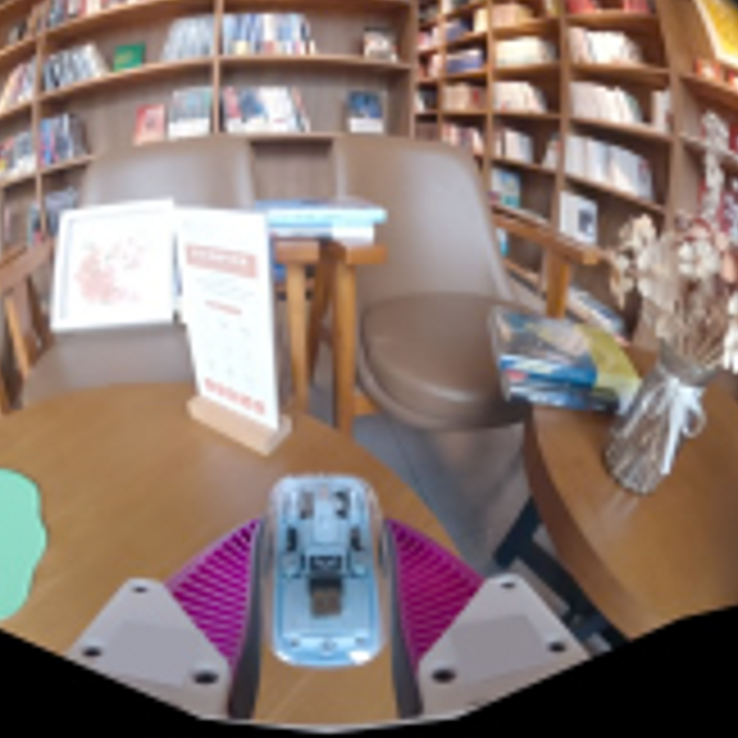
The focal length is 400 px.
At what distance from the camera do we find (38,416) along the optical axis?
349 millimetres

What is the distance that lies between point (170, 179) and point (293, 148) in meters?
1.166

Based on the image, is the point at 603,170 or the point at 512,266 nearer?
the point at 603,170

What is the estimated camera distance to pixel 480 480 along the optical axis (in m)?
1.218

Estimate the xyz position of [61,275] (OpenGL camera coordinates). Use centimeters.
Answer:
(-68.4, 21.6, -68.0)

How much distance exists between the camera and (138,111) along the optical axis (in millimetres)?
1391

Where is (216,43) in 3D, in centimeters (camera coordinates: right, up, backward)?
(-59.0, 137.9, -114.2)

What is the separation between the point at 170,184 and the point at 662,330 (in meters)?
0.970

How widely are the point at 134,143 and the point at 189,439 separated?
1.925 meters

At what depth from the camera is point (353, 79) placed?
64.75 inches

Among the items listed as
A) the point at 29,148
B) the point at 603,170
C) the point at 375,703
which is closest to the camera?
the point at 375,703

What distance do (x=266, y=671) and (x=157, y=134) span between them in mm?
2085

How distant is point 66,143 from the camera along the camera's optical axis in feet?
3.865

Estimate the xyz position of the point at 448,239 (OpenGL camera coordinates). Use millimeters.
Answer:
(219, 346, -1018)

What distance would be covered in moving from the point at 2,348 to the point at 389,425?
1.245m

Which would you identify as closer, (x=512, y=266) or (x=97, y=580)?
(x=97, y=580)

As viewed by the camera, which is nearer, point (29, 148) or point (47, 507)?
point (47, 507)

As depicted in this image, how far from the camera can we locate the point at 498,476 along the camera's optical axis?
48.72 inches

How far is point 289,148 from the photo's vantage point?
174.2cm

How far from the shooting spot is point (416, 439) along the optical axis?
137.3 cm

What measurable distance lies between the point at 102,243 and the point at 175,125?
3.355 ft

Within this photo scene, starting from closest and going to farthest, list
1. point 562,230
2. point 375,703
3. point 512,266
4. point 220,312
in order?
point 375,703 → point 220,312 → point 562,230 → point 512,266

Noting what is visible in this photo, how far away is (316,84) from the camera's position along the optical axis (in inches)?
63.44
